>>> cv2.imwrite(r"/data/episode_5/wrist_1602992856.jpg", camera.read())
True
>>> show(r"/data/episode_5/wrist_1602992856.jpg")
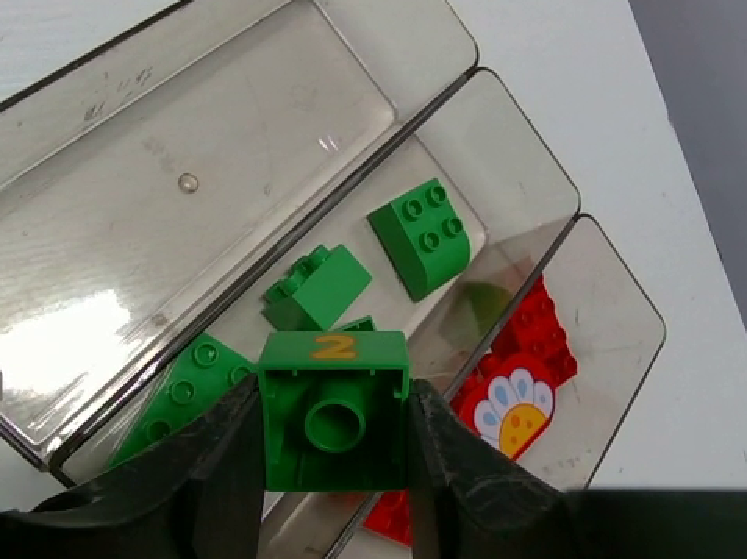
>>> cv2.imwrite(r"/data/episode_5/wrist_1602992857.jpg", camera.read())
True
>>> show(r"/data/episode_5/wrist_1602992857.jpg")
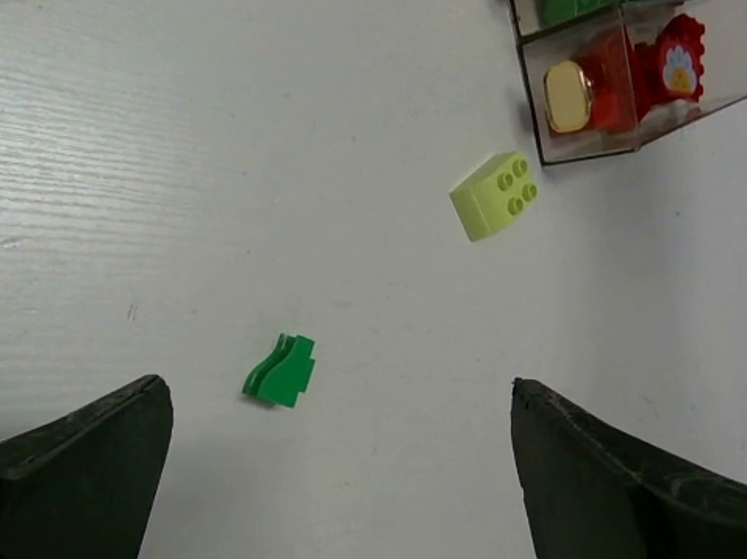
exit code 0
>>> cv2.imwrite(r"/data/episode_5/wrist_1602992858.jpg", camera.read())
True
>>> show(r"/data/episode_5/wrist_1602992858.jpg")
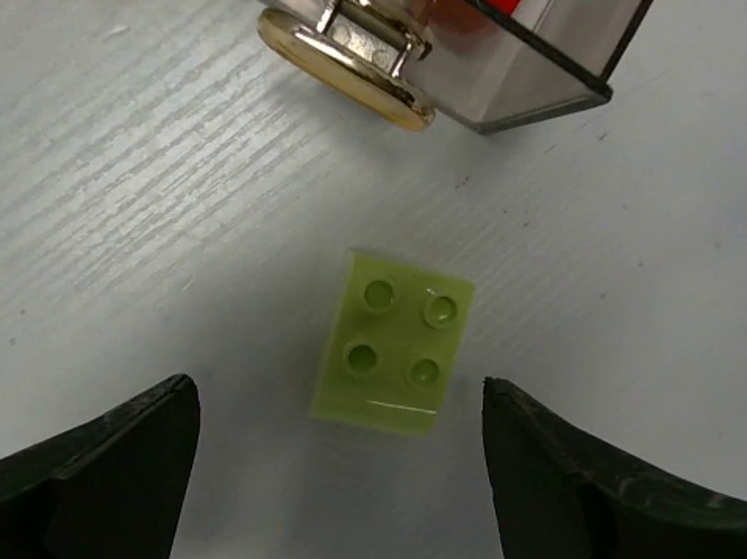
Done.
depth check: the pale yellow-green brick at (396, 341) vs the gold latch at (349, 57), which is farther pale yellow-green brick
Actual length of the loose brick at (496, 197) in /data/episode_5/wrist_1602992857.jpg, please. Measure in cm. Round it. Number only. 5
